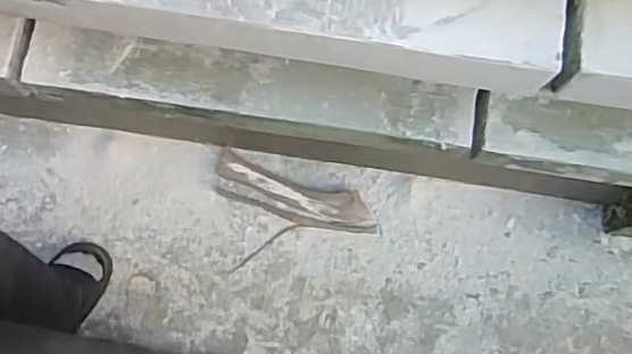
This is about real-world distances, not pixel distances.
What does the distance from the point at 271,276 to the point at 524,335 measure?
0.52 meters

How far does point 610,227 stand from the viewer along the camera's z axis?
133.4 centimetres

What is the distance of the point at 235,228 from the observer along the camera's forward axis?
1.35 meters

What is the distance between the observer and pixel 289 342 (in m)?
1.31

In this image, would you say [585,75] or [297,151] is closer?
[585,75]

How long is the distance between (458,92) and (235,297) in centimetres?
67.1

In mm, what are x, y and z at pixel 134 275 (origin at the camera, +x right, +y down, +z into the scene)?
(-369, 200, 1339)

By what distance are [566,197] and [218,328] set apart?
755 millimetres

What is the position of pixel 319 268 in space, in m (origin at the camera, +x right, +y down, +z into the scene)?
(0.008, 0.186, 1.336)

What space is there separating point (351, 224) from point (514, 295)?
1.175ft

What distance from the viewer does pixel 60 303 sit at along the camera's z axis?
1.05 metres

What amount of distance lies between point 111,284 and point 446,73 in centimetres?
94.0

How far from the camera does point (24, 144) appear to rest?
4.466 ft

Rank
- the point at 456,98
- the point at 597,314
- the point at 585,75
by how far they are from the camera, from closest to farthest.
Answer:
the point at 585,75
the point at 456,98
the point at 597,314

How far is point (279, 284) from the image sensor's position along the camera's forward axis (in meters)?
1.33

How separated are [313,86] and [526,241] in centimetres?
68.8

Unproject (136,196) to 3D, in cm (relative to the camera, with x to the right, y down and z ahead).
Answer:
(-37.0, 4.1, 136.1)

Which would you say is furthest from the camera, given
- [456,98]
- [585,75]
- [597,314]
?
[597,314]

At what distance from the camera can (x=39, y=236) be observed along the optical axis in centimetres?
134.3

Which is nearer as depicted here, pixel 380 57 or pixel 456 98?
pixel 380 57

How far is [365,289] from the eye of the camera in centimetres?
132.8

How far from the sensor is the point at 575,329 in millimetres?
1308
